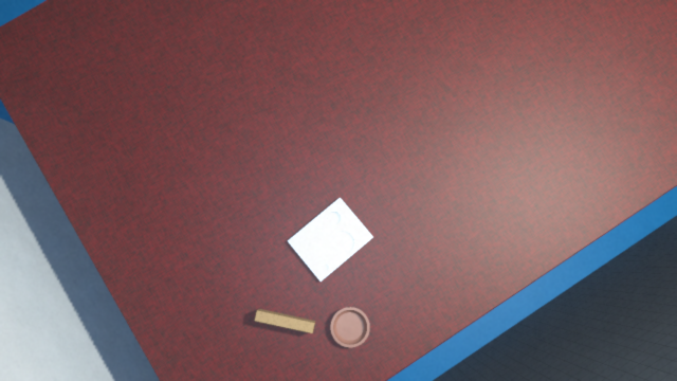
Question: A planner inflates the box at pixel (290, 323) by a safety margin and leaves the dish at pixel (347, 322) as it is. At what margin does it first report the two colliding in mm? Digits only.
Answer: 27

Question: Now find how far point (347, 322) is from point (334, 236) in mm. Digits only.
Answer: 150

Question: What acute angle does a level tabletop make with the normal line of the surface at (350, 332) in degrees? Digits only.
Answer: 90

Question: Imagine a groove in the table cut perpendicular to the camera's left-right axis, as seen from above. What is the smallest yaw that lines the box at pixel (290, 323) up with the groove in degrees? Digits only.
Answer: 78

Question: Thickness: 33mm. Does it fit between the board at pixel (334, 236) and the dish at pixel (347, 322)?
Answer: Yep.

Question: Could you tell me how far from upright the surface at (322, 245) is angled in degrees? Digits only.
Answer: 90

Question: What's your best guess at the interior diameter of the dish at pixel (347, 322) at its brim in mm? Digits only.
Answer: 58

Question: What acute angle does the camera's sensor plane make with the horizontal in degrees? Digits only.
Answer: 8

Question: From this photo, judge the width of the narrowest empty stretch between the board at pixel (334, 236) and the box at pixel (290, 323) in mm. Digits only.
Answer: 68

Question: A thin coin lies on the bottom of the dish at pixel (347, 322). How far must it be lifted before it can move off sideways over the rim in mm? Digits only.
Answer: 12

